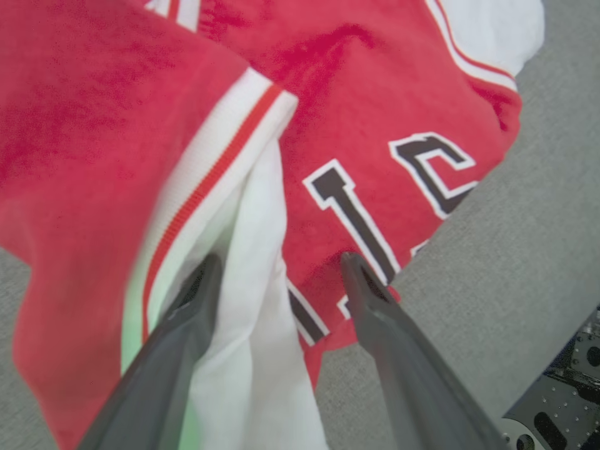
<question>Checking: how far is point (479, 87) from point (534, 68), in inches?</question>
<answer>Best guess: 3.8 in.</answer>
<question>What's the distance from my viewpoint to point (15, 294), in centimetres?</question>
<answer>It's roughly 12.8 cm from the lens.</answer>
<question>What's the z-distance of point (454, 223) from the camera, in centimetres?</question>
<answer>17.0 cm or so.</answer>
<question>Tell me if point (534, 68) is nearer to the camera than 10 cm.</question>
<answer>No.</answer>
